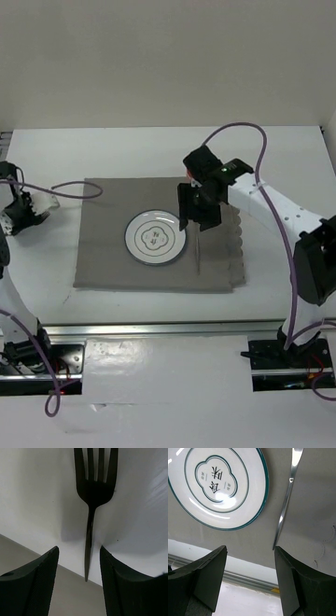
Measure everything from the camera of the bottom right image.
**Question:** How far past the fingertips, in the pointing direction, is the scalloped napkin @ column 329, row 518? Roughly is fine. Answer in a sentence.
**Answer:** The approach-axis offset between the TCP and the scalloped napkin @ column 329, row 518 is 7 cm.

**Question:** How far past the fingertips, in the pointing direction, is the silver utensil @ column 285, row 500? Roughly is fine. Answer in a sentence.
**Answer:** The approach-axis offset between the TCP and the silver utensil @ column 285, row 500 is 10 cm.

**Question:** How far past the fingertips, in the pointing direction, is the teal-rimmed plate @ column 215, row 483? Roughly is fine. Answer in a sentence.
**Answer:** The approach-axis offset between the TCP and the teal-rimmed plate @ column 215, row 483 is 13 cm.

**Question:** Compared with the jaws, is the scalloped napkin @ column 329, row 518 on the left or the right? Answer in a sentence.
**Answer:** In the photo, the scalloped napkin @ column 329, row 518 is found to the right of the gripper.

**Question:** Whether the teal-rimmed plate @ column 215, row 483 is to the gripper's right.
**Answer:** no

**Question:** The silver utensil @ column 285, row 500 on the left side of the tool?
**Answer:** no

